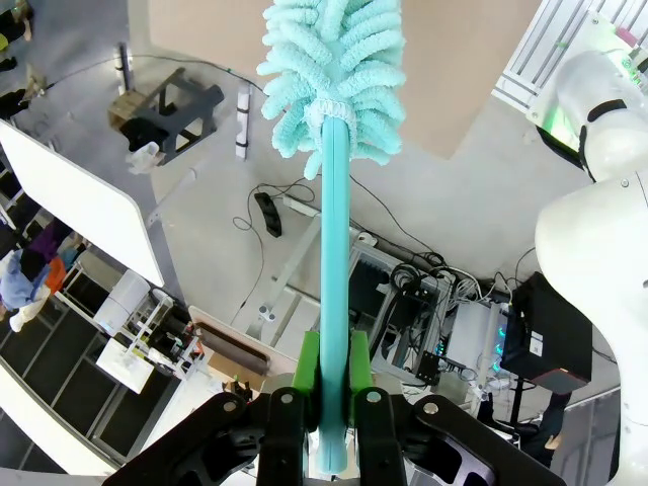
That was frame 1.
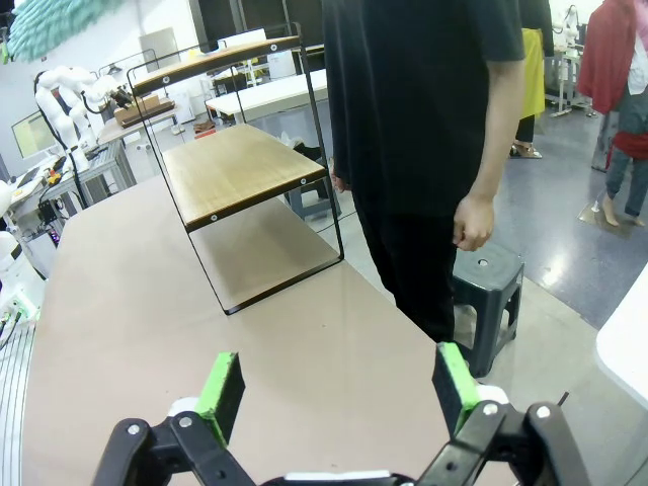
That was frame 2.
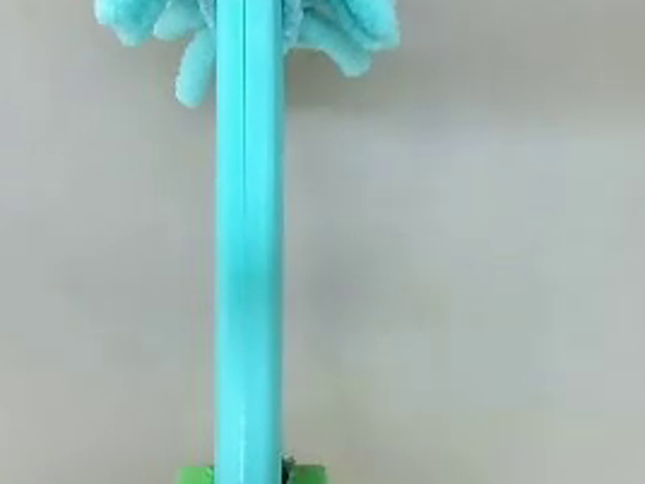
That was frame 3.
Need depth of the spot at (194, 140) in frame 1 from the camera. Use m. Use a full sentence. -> Along the camera's viewing axis, the spot at (194, 140) in frame 1 is 1.87 m out.
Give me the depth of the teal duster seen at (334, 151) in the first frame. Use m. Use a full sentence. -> The camera's distance to the teal duster seen at (334, 151) in the first frame comes out to 0.13 m.
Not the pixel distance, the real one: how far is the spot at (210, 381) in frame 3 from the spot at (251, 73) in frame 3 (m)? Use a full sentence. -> The Euclidean distance from the spot at (210, 381) in frame 3 to the spot at (251, 73) in frame 3 measures 0.14 m.
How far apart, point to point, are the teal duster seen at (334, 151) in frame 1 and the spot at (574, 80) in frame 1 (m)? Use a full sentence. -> The estimated distance from the spot at (574, 80) in frame 1 to the teal duster seen at (334, 151) in frame 1 is 0.52 m.
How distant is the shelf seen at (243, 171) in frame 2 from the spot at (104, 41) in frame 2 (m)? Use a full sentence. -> The spot at (104, 41) in frame 2 and the shelf seen at (243, 171) in frame 2 are 6.12 m apart.
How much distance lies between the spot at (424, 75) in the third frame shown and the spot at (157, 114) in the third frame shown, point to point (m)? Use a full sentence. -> The segment joining the spot at (424, 75) in the third frame shown and the spot at (157, 114) in the third frame shown has a length of 0.08 m.
